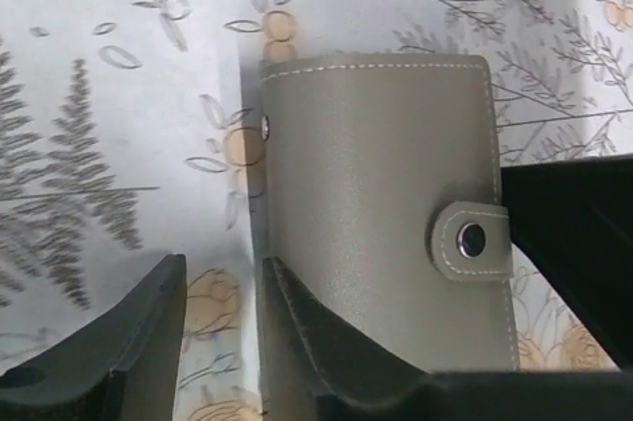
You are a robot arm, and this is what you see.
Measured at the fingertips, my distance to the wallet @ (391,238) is 1.7 inches.
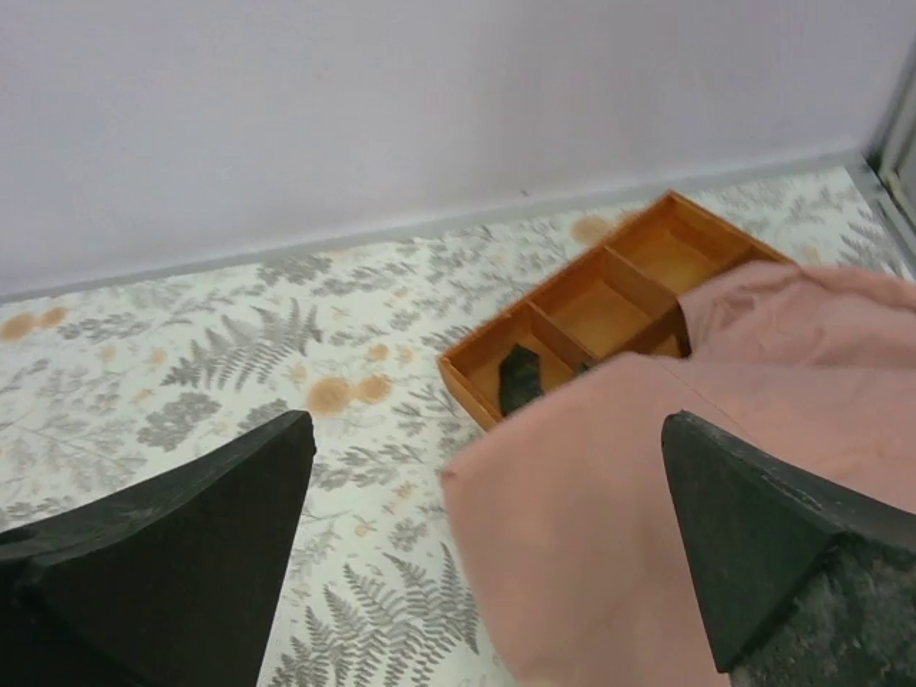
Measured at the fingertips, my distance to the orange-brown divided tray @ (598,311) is 15.5 inches.
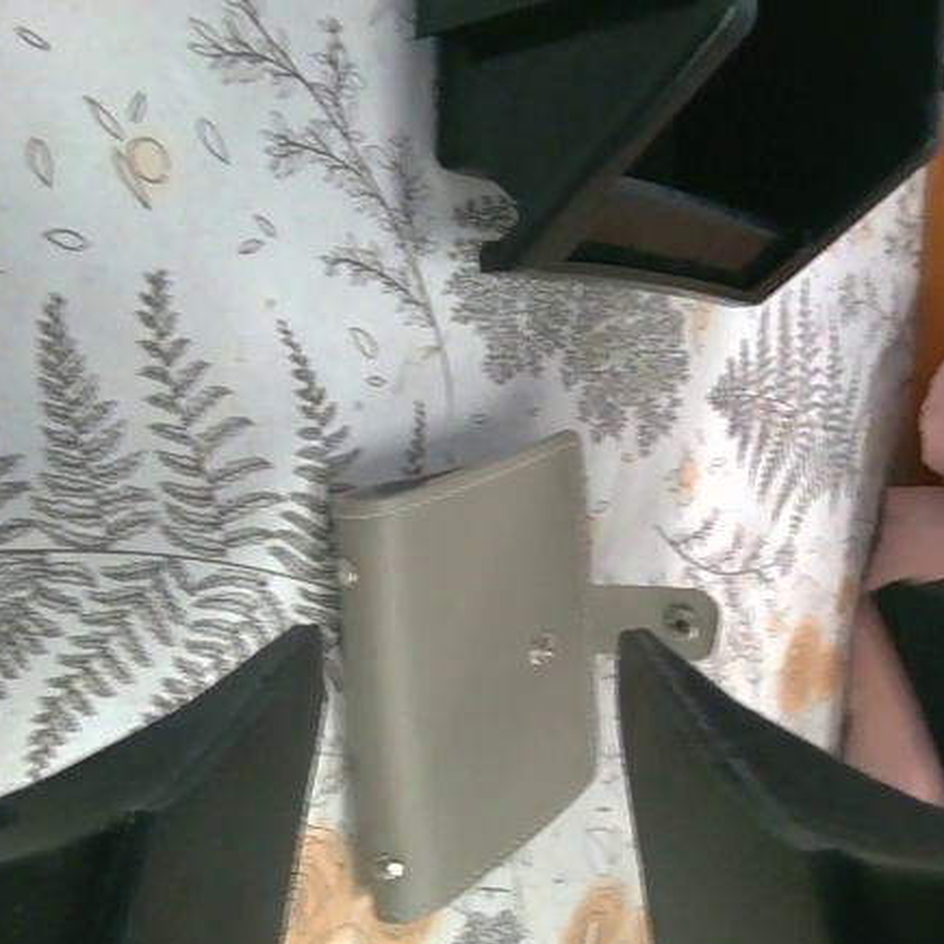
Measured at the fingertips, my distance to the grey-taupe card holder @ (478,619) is 2.8 inches.
